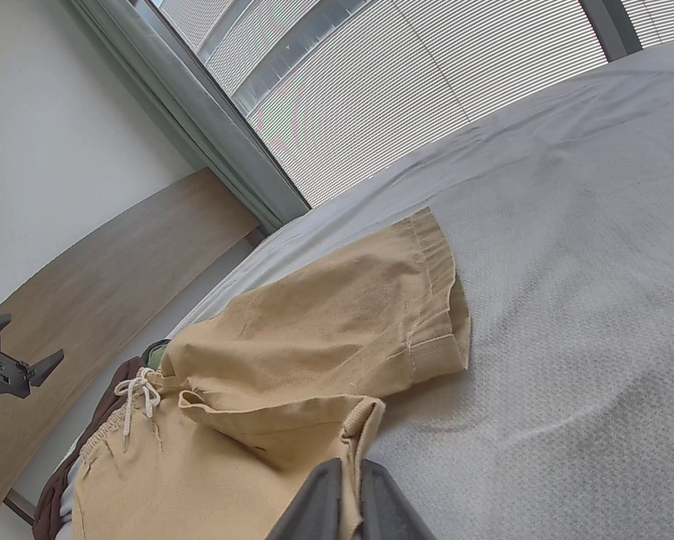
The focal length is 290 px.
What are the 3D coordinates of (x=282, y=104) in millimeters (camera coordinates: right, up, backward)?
(-235, 715, -1183)

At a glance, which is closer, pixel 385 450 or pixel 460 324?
pixel 385 450

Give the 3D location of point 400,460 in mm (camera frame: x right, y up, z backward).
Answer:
(25, -74, -98)

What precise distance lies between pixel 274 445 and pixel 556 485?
0.376 ft

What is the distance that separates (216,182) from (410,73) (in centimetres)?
97.3

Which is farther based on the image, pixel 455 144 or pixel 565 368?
pixel 455 144

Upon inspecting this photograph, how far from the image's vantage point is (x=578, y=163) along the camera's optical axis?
0.196 metres

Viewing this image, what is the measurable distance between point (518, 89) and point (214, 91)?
4.150 feet

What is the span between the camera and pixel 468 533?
0.196 ft

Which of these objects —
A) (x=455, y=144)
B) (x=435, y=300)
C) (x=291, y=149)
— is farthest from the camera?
(x=291, y=149)

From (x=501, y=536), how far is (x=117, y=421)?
0.464 metres

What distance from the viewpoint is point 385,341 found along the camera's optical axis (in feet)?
0.444

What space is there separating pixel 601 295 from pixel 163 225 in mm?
1300

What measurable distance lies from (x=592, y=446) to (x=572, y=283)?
0.262 ft

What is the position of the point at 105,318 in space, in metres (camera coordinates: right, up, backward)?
(-0.777, -0.138, -0.812)

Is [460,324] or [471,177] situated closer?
[460,324]

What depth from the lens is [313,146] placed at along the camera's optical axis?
1.233 metres

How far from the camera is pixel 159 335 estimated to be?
927mm

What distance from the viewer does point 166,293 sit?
1.001m

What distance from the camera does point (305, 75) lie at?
1.076 meters

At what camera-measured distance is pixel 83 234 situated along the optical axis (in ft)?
2.933

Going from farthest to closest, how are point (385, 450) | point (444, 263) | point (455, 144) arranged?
point (455, 144) > point (444, 263) > point (385, 450)

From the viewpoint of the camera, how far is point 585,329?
9.0cm
